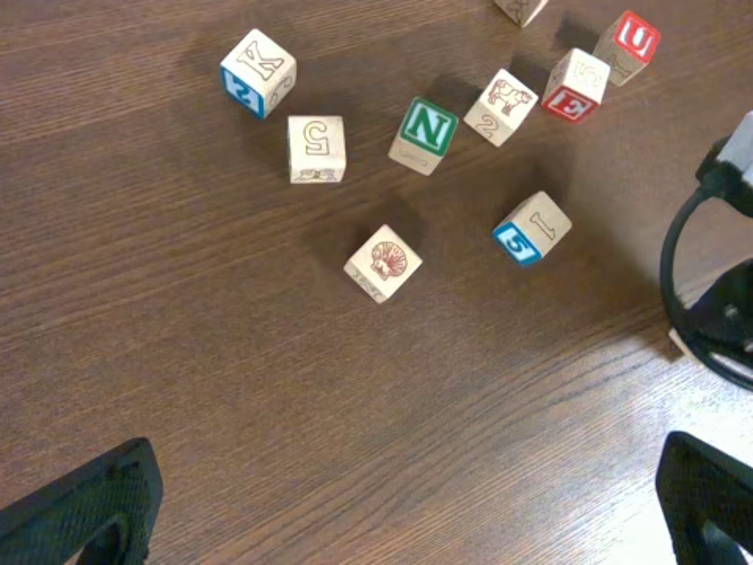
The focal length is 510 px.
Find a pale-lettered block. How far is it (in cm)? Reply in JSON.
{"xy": [259, 63], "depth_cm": 28.3}
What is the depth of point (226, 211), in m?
0.295
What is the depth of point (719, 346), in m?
0.296
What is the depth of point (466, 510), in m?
0.300
